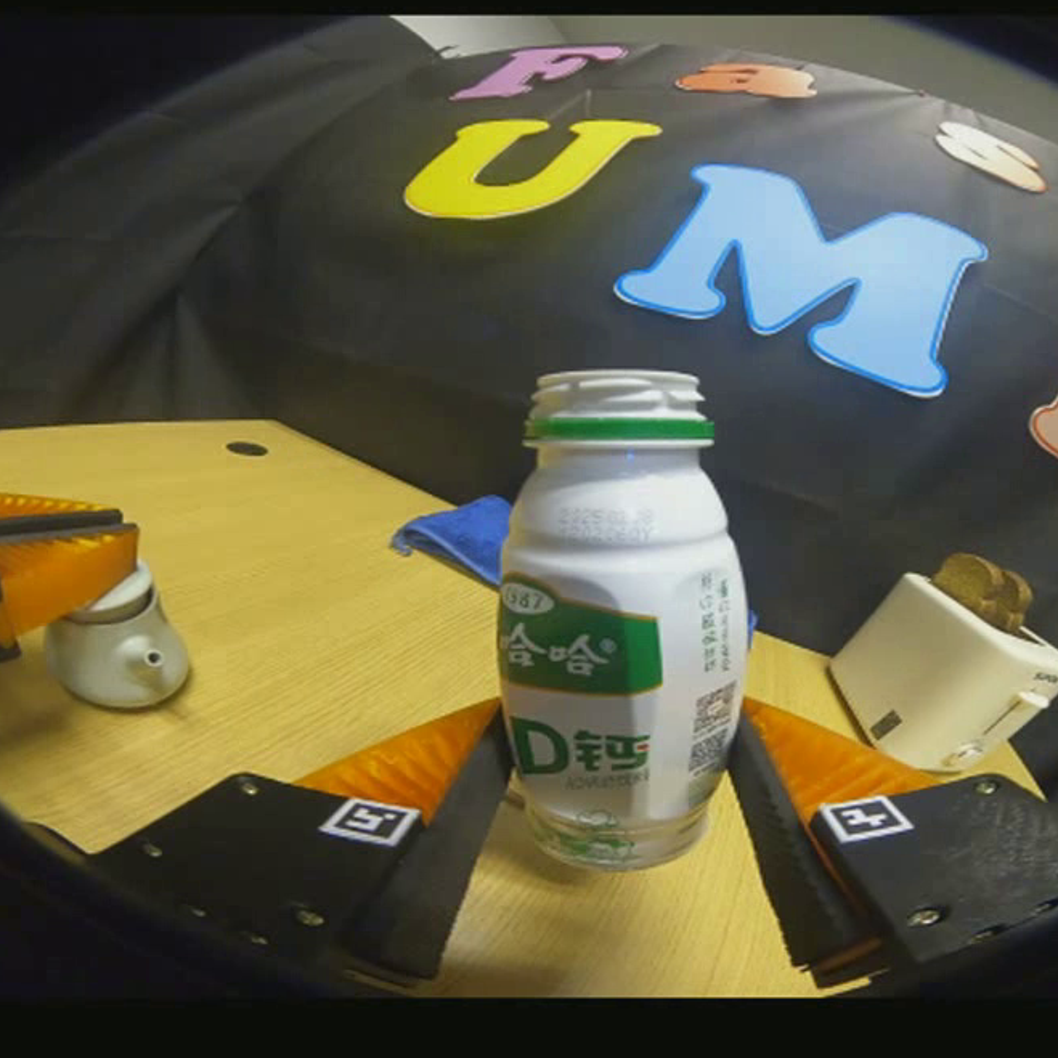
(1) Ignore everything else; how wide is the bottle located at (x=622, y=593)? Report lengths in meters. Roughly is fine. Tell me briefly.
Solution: The estimated width of the bottle located at (x=622, y=593) is 0.05 m.
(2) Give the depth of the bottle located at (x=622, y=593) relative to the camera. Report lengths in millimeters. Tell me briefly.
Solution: The range from the camera to the bottle located at (x=622, y=593) is 101 mm.
